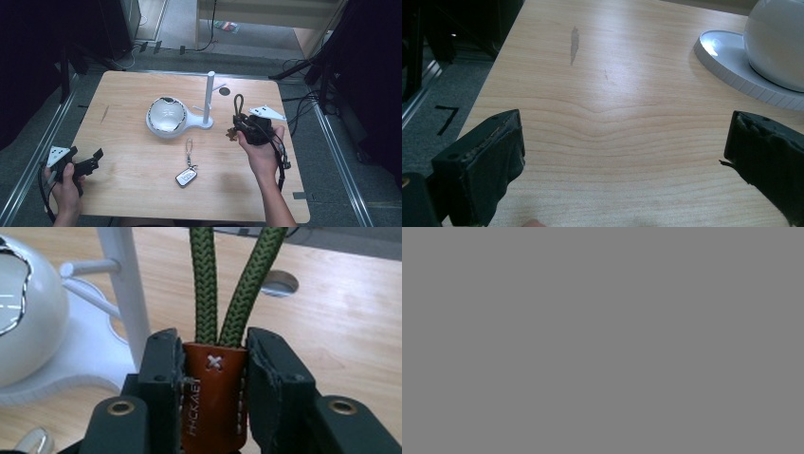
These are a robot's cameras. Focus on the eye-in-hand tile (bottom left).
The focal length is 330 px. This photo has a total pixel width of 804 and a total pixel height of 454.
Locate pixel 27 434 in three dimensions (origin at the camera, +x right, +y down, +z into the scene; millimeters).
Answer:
(-135, 74, 251)

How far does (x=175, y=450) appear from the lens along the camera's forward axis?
81 mm

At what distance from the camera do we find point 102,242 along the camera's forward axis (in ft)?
0.61

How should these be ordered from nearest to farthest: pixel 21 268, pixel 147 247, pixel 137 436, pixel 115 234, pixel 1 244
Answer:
pixel 137 436, pixel 115 234, pixel 1 244, pixel 21 268, pixel 147 247

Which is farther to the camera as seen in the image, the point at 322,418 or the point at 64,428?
the point at 64,428

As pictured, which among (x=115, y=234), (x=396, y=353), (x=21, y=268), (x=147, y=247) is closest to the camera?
(x=115, y=234)

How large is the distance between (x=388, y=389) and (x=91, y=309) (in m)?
0.30

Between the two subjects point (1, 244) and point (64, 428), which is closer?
point (1, 244)

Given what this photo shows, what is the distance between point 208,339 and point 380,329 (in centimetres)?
29.2

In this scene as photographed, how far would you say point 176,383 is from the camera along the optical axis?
8.3cm

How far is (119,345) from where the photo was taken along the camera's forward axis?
31.5cm

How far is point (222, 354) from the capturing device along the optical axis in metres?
0.10

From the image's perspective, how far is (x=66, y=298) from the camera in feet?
0.93

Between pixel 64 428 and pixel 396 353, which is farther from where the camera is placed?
pixel 396 353

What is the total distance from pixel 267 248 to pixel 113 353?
0.24 meters

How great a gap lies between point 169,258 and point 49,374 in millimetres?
215

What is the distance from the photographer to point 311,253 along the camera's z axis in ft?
1.39

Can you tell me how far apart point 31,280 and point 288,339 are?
23.7cm

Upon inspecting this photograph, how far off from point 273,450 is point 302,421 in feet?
0.03

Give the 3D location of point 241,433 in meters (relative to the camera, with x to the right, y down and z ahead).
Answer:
(0.013, 0.029, 0.104)

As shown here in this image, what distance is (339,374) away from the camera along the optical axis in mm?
303

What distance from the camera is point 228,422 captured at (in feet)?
0.33

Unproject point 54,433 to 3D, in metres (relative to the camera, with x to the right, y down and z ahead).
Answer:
(-0.124, 0.078, 0.271)
